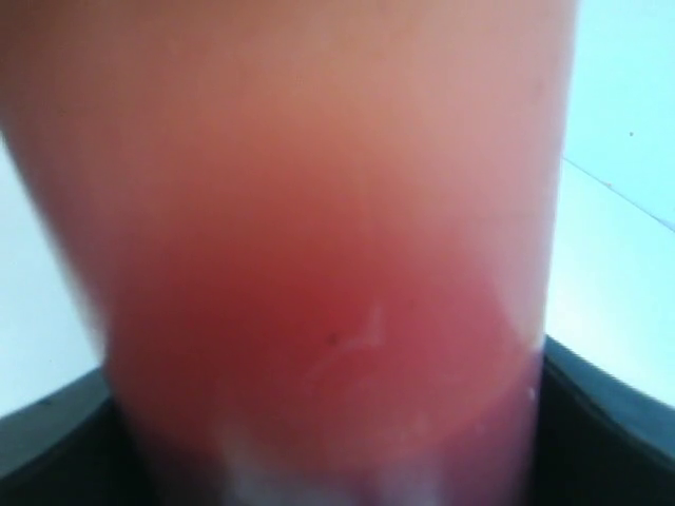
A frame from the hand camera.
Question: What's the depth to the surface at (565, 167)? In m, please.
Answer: ~0.554 m

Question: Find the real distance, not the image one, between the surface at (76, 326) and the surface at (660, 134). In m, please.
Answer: ~0.496 m

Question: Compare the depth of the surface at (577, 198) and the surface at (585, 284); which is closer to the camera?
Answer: The surface at (585, 284)

